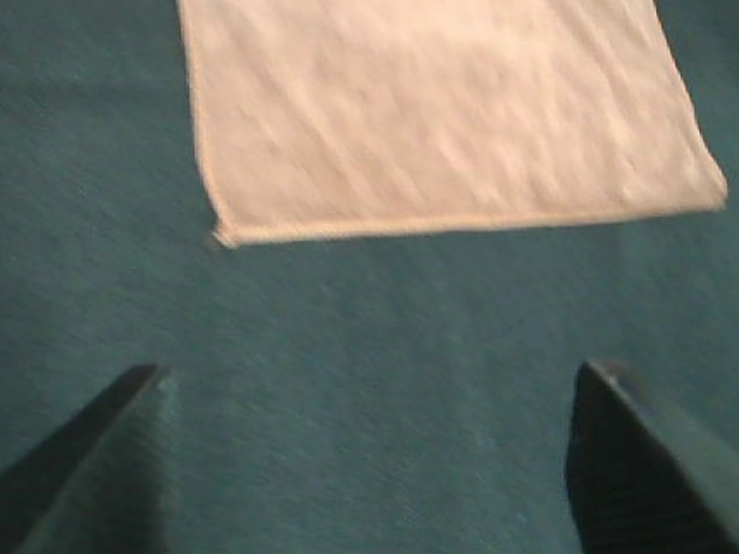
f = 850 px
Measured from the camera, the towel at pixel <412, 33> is 43.8 cm away.
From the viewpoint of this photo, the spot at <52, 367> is 30.2 cm away.
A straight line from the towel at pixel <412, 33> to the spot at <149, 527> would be 36.9 cm long.
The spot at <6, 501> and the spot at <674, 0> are 59.3 cm apart.
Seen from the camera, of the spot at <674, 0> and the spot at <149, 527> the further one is the spot at <674, 0>.
